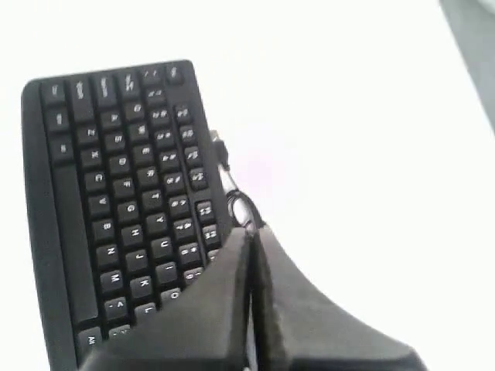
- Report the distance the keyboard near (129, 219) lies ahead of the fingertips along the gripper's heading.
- 161mm.
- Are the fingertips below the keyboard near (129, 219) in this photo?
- Yes.
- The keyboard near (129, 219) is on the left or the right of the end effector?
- Left.
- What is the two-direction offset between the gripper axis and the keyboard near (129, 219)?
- 90mm left, 65mm down.
